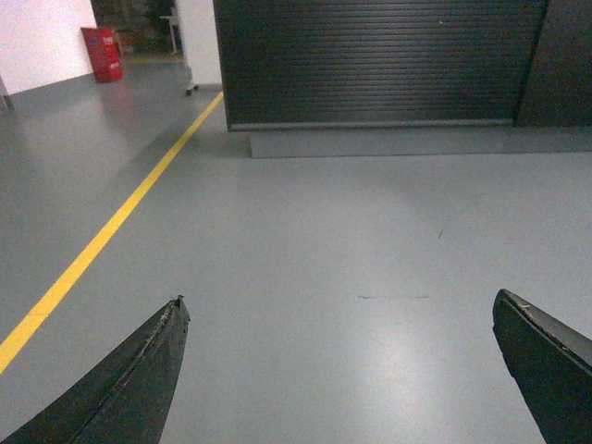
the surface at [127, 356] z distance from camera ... 7.7 centimetres
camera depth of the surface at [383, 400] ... 70.3 centimetres
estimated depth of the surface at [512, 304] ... 9.1 centimetres
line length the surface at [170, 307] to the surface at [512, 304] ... 8.5 centimetres
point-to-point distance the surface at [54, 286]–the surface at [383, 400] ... 89.3 centimetres
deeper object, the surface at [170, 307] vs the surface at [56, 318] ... the surface at [56, 318]
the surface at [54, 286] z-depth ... 99.5 centimetres
